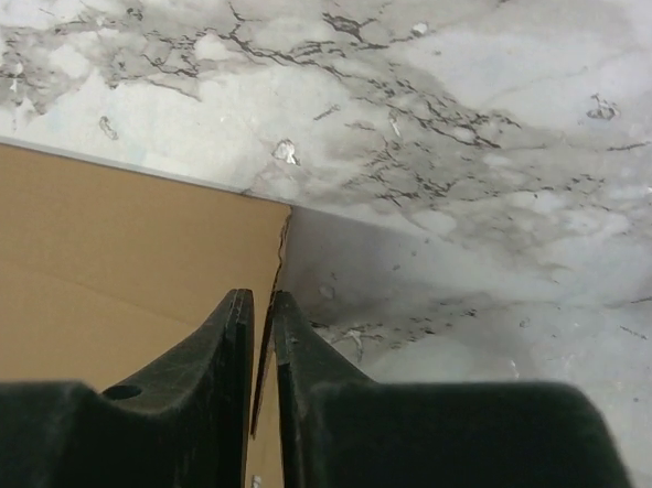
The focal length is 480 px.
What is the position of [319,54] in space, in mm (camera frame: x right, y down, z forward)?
(-3, -65, 163)

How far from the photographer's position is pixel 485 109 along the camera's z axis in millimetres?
150

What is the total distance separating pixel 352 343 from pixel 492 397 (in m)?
0.148

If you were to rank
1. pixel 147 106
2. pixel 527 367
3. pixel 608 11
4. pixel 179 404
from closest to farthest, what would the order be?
pixel 179 404 → pixel 608 11 → pixel 527 367 → pixel 147 106

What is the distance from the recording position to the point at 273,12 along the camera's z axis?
166 mm

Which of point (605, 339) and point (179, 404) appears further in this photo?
point (605, 339)

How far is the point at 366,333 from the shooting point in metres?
0.177

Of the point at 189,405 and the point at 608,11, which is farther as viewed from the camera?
the point at 608,11

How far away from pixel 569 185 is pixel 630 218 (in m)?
0.018

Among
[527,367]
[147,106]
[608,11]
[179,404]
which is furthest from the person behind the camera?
[147,106]

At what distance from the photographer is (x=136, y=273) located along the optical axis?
8.10 inches

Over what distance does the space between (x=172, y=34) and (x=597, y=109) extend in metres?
0.148

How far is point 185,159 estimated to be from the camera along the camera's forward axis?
0.620 ft

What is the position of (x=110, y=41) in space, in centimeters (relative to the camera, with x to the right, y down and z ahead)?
(-9.0, -8.5, 19.1)

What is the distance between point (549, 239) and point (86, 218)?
0.617ft

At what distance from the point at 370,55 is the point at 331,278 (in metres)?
0.078

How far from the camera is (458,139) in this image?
154 mm

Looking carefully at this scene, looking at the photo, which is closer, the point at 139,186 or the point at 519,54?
the point at 519,54

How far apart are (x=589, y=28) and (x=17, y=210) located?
0.818ft

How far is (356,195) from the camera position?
168mm

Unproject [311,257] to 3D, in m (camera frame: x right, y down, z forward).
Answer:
(-0.006, 0.005, 0.179)

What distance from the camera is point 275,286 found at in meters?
0.186

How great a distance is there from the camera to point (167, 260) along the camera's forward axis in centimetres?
19.9
